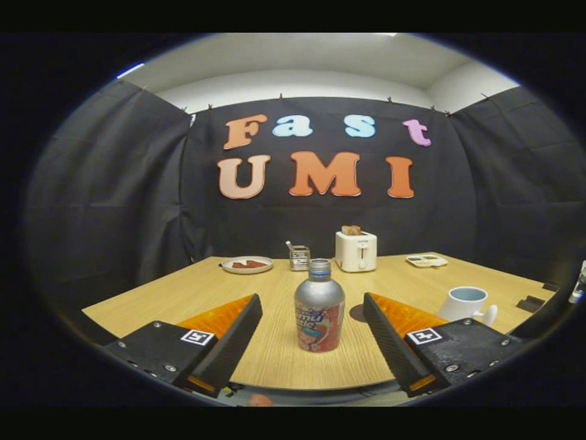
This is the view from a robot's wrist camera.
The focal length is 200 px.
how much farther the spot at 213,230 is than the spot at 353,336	0.723m
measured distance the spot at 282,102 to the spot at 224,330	1.181m
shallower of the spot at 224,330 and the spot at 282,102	The spot at 224,330
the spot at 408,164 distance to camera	0.862m
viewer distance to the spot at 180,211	1.002m
